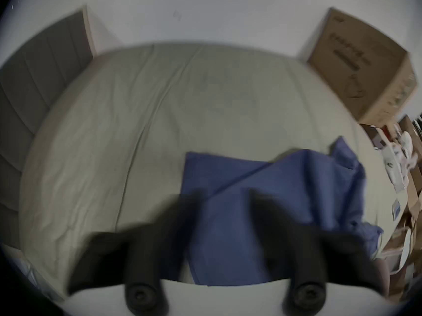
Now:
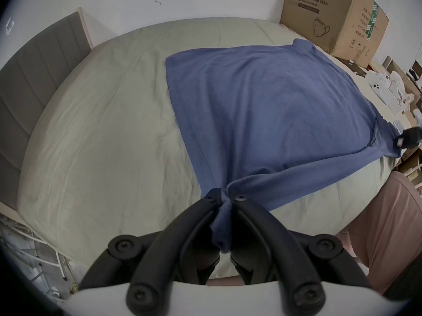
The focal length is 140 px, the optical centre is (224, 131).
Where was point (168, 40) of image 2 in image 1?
[184, 91]
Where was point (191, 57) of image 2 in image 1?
[222, 161]
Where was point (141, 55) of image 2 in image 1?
[145, 120]
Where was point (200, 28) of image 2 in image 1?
[227, 69]
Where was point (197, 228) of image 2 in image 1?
on the gripper
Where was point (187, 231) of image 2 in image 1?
on the gripper
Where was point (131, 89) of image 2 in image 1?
[141, 210]
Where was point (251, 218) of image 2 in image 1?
on the gripper
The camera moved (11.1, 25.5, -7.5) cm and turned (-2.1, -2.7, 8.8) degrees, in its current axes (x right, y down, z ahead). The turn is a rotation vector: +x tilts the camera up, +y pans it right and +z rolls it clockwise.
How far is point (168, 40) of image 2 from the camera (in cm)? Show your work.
Same point in image 1: (184, 91)
Lens distortion: too large to triangulate
Estimated depth ≈ 46.3 cm
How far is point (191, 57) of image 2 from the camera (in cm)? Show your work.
Same point in image 1: (222, 161)
Lens distortion: too large to triangulate
Estimated depth ≈ 35.3 cm
